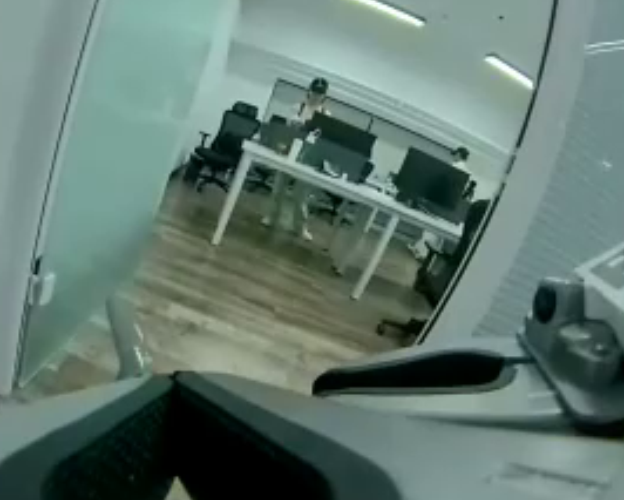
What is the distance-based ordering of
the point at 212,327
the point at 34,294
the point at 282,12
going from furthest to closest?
1. the point at 282,12
2. the point at 212,327
3. the point at 34,294

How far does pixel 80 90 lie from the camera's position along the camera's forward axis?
0.553 metres

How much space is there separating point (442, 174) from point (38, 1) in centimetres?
321.8

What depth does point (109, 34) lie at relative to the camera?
56.8 centimetres

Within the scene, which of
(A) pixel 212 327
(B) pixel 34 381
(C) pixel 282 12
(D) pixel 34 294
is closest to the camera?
(D) pixel 34 294

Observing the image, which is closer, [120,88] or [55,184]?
[55,184]

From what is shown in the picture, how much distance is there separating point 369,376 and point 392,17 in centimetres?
553.9

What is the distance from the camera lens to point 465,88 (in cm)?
487.4

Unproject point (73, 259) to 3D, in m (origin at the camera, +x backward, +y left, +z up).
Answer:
(-0.830, 0.647, -0.043)

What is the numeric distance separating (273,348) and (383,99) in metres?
4.258

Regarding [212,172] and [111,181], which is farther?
[212,172]

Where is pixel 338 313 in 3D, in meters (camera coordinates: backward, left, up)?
(-2.538, -0.189, -0.430)

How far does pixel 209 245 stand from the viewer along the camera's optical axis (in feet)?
8.576

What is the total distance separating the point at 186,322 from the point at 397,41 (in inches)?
189.33

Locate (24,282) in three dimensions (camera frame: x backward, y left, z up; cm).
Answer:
(-62.7, 63.7, -9.8)

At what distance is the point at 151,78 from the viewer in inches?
34.64

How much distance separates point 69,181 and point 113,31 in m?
0.360

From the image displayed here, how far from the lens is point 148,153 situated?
1.130 metres

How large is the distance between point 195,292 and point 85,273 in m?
0.930

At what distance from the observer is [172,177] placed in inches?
166.85

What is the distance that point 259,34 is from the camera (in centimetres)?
446.2

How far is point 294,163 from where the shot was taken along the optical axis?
9.333ft
